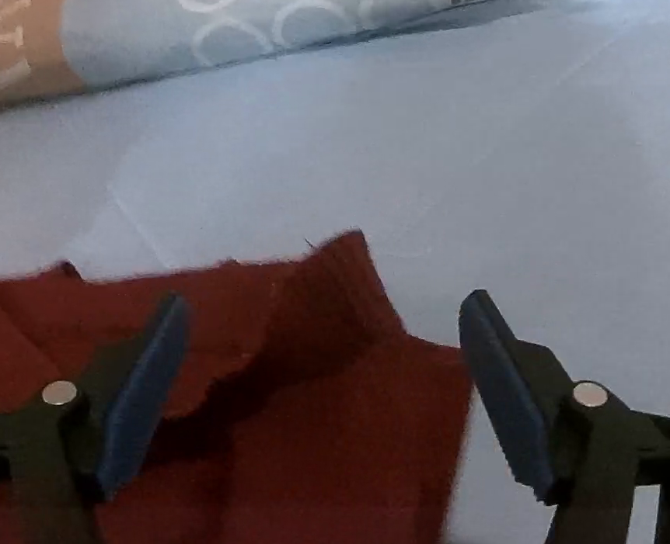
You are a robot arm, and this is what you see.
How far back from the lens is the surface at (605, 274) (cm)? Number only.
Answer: 24.6
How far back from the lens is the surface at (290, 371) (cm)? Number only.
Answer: 23.2
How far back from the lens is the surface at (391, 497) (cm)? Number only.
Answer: 18.9
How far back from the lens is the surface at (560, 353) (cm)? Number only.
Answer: 22.5
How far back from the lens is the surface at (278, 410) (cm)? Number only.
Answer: 22.5
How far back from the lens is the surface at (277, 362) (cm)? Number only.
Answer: 23.3
